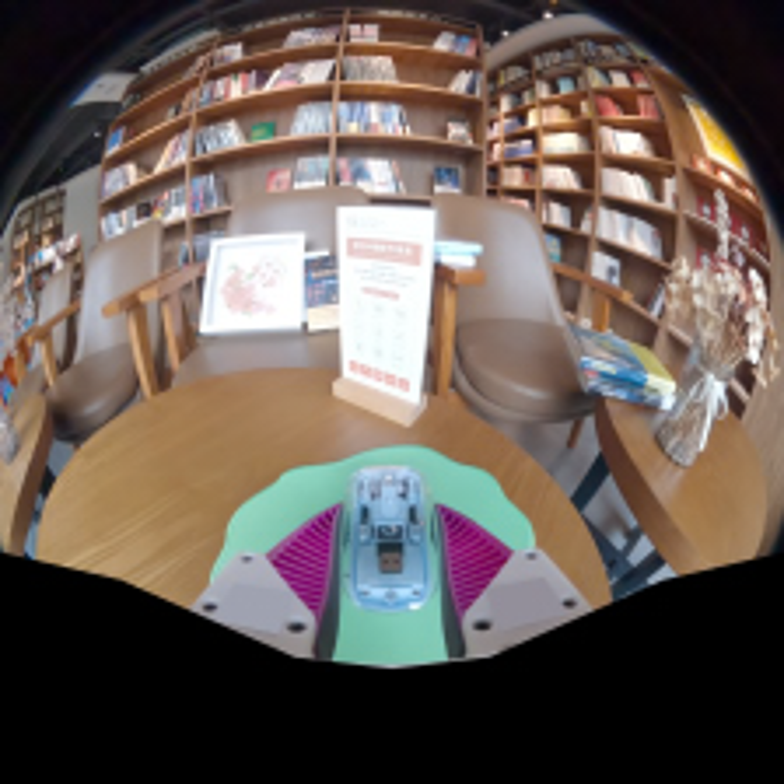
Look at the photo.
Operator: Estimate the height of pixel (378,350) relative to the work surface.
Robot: 6.9 cm
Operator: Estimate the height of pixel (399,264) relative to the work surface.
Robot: 16.4 cm
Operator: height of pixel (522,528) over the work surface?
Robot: 0.0 cm
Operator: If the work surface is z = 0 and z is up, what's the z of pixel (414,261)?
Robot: 16.9 cm
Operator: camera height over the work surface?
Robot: 21.7 cm
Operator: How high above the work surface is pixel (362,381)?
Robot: 2.3 cm
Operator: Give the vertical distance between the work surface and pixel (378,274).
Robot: 15.1 cm
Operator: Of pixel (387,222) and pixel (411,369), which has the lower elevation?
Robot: Pixel (411,369)
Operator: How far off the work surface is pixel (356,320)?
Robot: 9.7 cm
